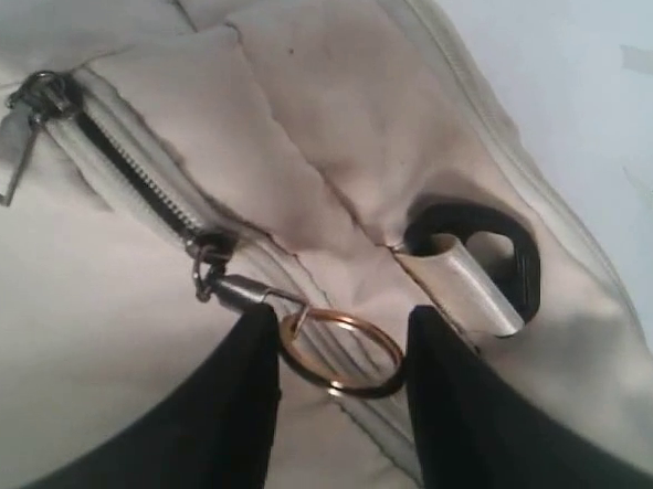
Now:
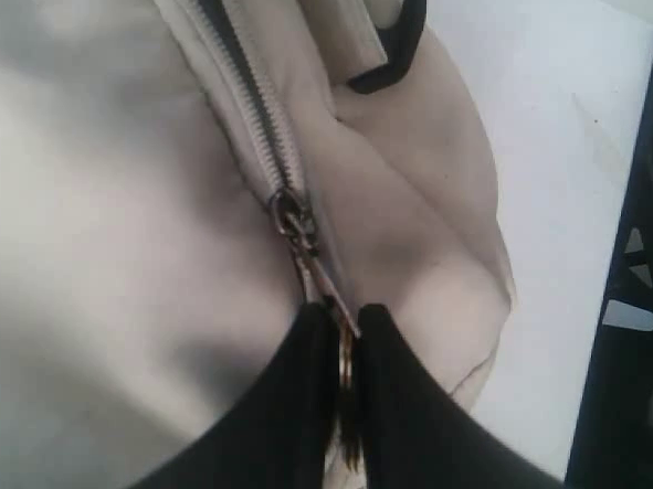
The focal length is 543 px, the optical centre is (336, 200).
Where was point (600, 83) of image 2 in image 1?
[643, 152]
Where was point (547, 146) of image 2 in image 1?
[604, 227]
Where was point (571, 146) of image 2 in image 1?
[629, 222]
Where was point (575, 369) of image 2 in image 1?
out of view
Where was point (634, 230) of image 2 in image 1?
out of view
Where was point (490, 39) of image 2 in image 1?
[521, 130]
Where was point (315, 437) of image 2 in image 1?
on the gripper
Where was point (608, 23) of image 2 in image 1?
[636, 92]
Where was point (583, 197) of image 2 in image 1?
out of view
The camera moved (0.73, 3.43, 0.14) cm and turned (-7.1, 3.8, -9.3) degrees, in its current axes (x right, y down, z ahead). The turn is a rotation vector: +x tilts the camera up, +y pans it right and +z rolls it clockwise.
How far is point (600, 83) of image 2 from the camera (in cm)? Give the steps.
Match in image 1: (643, 152)
Lens distortion: small
Corrected for the turn = (643, 152) rotated by (7.1, -3.8, 9.3) degrees = (610, 133)
Disparity in y = 133 - 83 = 50 px
Pixels from centre = 133 - 200 = -67 px
Depth = (focal length * move down - pixels from centre * move ahead) / disparity = (543 * 3.43 - (-67) * 0.14) / 50 = (1862.49 - (-9.38)) / 50 = 1871.87 / 50 = 37.4 cm
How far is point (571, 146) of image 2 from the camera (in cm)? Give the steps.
Match in image 1: (629, 222)
Lens distortion: small
Corrected for the turn = (629, 222) rotated by (7.1, -3.8, 9.3) degrees = (582, 198)
Disparity in y = 198 - 146 = 52 px
Pixels from centre = 198 - 200 = -2 px
Depth = (focal length * move down - pixels from centre * move ahead) / disparity = (543 * 3.43 - (-2) * 0.14) / 52 = (1862.49 - (-0.28)) / 52 = 1862.77 / 52 = 35.8 cm
